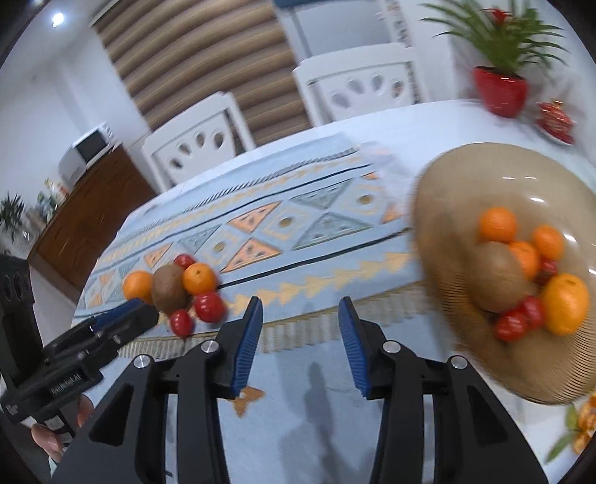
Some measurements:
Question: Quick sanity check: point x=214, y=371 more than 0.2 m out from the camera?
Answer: Nope.

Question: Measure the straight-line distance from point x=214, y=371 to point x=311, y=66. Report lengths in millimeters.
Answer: 659 mm.

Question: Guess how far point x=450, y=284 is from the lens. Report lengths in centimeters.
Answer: 16.8 cm.

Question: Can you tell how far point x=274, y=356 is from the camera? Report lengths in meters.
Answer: 0.185 m.

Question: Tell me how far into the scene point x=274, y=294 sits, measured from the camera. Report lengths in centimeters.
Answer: 22.9 cm.

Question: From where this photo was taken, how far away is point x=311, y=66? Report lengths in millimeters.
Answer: 484 mm.

